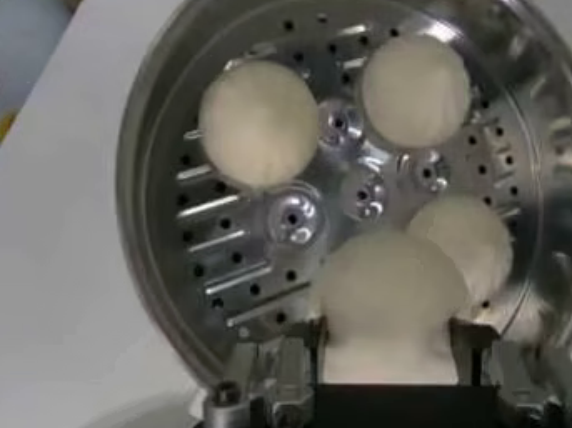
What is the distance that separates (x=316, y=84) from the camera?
1.227ft

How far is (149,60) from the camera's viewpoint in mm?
292

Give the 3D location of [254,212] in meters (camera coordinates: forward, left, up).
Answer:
(0.359, 0.019, 0.001)

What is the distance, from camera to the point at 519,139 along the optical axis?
389 millimetres

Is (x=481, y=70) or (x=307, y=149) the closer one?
(x=307, y=149)

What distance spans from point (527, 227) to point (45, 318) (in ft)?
1.281

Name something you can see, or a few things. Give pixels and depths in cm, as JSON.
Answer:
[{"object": "gripped bun", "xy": [392, 307], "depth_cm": 22.9}, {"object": "tray", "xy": [361, 145], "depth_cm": 37.5}]

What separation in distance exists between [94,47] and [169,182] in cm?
22.5

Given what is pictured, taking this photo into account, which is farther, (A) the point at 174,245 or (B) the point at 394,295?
(A) the point at 174,245

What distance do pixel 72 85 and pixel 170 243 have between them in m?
0.232

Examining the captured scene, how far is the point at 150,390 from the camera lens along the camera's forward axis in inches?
19.04

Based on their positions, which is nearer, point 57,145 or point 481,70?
point 481,70

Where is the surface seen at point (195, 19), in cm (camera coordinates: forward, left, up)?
(30.6, 4.8, 10.7)

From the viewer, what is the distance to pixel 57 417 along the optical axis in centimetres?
47.2

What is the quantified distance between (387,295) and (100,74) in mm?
377

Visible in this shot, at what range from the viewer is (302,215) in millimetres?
364

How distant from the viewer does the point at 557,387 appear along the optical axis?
0.493 feet

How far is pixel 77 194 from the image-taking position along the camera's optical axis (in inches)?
19.36
